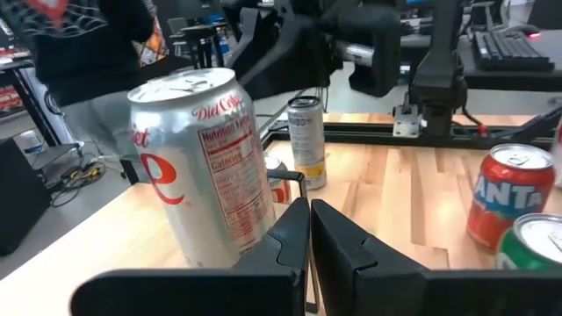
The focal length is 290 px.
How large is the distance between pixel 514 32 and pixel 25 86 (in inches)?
137.46

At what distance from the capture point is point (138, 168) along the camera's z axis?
299mm

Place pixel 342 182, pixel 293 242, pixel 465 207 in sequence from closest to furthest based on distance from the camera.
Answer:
pixel 293 242
pixel 465 207
pixel 342 182

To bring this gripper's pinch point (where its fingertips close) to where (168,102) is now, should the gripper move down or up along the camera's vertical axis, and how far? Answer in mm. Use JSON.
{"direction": "up", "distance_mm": 44}

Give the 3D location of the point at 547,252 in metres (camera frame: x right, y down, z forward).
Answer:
(0.185, 0.065, 0.198)

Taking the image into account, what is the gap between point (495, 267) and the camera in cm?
23.9

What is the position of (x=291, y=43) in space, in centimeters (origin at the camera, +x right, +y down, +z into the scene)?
(0.6, -8.6, 20.9)

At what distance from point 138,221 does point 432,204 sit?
403 mm

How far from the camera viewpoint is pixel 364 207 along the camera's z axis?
44.7 cm

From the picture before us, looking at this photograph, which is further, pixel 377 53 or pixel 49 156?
pixel 49 156

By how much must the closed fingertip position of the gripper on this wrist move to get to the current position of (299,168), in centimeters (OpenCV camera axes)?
(1.8, -0.5, 38.4)

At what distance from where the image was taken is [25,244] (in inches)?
69.89

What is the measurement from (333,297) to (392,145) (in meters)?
0.581

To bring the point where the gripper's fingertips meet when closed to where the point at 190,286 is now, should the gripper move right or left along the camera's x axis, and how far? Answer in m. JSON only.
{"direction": "left", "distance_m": 0.021}

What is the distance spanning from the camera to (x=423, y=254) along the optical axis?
35.6 cm

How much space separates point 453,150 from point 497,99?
0.375 metres

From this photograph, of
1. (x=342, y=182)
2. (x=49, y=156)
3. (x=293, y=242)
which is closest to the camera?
(x=293, y=242)

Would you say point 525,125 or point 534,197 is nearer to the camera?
point 534,197

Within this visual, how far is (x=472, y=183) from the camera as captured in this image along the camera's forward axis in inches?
18.29

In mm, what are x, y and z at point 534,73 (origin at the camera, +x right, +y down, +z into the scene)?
(629, -219, 705)

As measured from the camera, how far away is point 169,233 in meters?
0.232

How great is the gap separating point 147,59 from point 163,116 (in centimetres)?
572.0

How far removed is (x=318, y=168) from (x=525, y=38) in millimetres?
921

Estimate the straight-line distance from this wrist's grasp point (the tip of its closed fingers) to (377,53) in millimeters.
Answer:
126

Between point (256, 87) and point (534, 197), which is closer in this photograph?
point (256, 87)

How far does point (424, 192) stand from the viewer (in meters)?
0.461

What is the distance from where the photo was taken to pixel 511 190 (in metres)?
0.297
